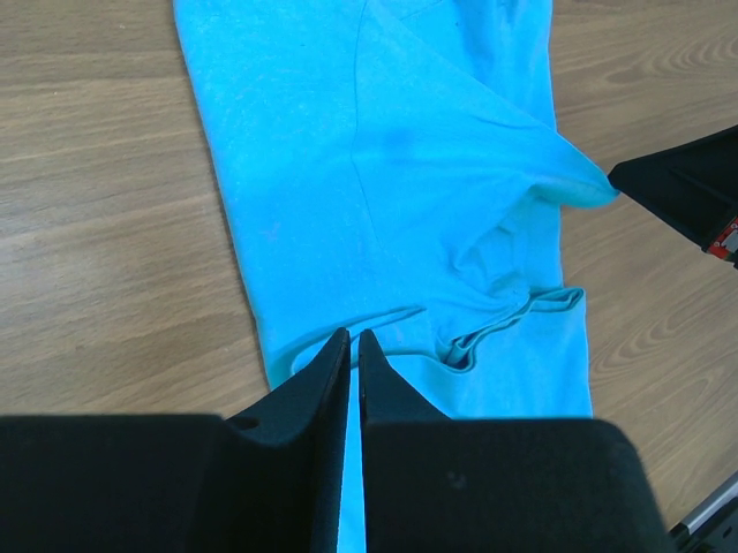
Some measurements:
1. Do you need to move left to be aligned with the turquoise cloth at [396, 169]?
Nope
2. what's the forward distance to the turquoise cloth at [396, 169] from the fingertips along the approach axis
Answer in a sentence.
The gripper's remaining advance to be level with the turquoise cloth at [396, 169] is 12.4cm.
